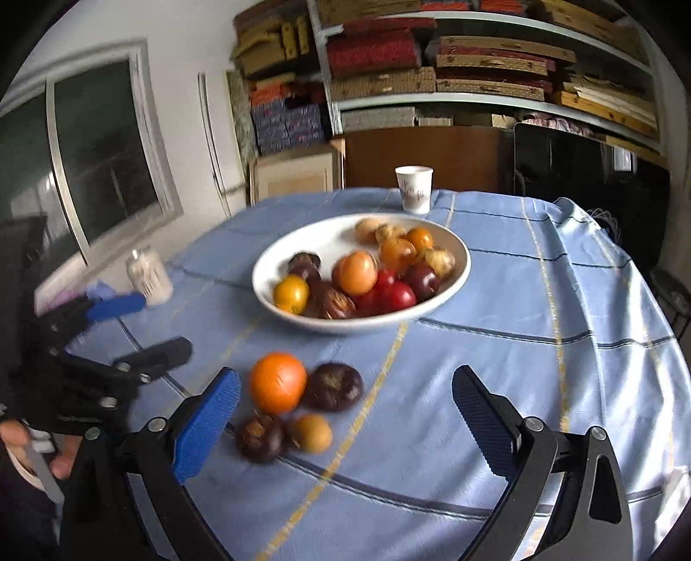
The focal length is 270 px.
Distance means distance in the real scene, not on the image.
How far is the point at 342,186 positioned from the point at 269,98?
2.757 ft

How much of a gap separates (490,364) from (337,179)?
1.307 metres

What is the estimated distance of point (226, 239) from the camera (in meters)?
0.527

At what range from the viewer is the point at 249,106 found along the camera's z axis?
1.370m

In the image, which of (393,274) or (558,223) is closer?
(393,274)

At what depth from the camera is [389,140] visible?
1161 millimetres

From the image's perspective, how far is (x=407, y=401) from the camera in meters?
0.188

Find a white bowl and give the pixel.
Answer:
(454, 250)

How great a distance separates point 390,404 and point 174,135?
5.255 ft

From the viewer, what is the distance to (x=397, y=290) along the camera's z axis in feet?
0.756

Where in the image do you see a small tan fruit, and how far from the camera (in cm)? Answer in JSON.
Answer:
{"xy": [312, 432], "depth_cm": 15.7}

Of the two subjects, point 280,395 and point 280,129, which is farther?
point 280,129

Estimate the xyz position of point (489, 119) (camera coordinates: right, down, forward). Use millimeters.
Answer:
(684, -843, 939)

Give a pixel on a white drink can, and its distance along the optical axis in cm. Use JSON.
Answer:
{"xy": [149, 274], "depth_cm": 33.2}

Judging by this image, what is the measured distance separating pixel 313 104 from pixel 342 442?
1639 mm

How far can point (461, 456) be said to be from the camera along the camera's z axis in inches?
5.63

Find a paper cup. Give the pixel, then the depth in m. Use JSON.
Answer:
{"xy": [415, 189], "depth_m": 0.461}

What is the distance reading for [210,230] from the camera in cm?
57.7

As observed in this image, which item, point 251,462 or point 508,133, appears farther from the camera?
point 508,133

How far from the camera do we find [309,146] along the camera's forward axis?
1386 millimetres

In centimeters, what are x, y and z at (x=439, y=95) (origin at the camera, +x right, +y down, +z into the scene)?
(43.3, -93.7, 93.6)
